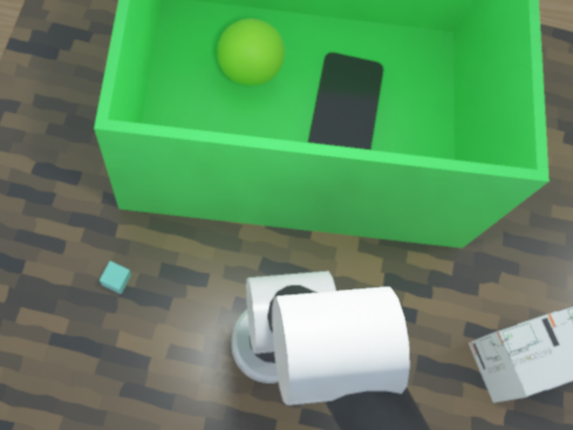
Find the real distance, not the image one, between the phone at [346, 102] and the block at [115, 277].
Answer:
0.347 m.
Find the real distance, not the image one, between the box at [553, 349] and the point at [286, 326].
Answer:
0.433 m.
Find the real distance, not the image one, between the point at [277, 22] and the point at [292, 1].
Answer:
0.033 m.
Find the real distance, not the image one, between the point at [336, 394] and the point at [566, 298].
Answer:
0.525 m.
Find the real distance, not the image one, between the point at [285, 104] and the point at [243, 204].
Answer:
0.173 m.
